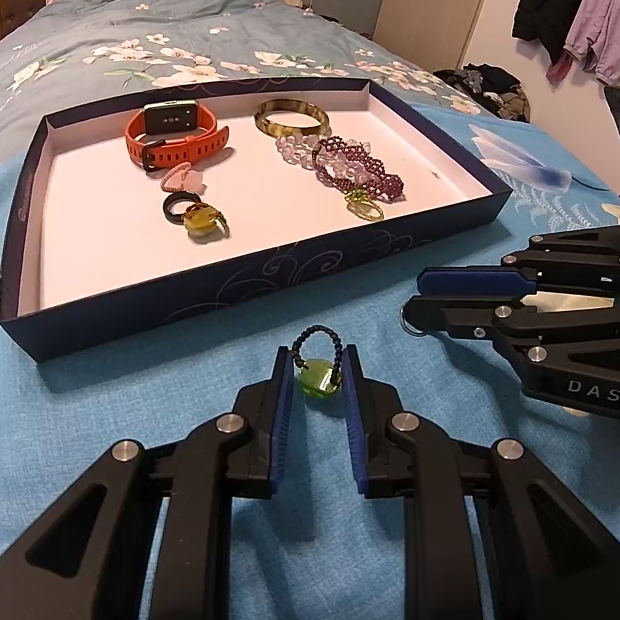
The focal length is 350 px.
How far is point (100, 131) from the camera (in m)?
0.210
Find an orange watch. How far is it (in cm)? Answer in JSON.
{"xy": [187, 115], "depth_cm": 22.4}
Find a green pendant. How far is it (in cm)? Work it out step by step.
Pixel: (315, 384)
Edges: (318, 359), (318, 398)
Size in the image = 398 - 359 = 39 px
Real size ≈ 1.5 cm
Distance from the camera = focal length · real size / size in the image = 350 · 1.5 / 39 = 13.5 cm
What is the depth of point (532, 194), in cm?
28.7
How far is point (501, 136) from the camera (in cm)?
37.5
